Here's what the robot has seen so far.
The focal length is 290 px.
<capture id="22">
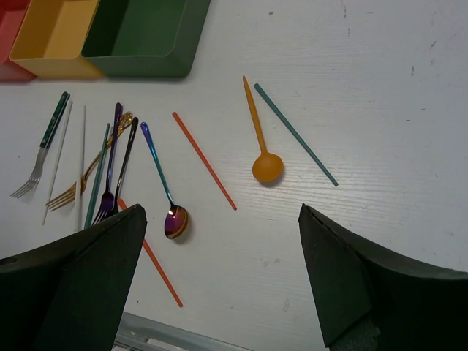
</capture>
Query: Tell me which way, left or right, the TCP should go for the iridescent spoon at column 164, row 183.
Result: Left.
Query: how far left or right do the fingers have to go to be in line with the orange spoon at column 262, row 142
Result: 4.3 cm to the right.
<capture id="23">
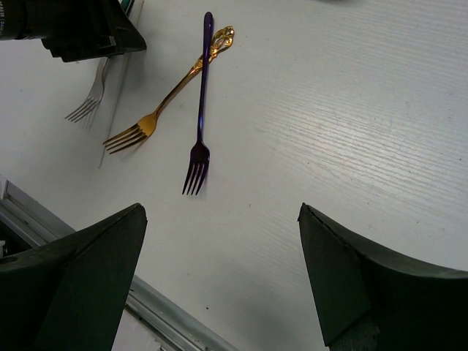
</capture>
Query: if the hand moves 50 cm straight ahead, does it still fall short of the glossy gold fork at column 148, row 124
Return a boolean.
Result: False
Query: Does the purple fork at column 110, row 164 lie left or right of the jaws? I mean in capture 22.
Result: Left.
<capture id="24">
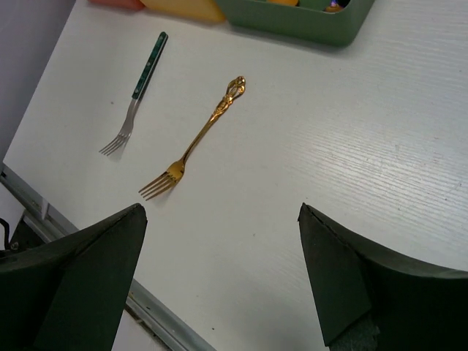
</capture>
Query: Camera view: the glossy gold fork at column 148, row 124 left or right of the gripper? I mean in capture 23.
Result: Left.
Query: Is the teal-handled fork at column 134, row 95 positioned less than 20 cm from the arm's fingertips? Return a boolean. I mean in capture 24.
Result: False
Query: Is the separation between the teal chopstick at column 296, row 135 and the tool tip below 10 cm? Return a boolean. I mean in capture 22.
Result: False
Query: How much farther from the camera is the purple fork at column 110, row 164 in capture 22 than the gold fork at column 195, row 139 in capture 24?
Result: 8.3 cm.
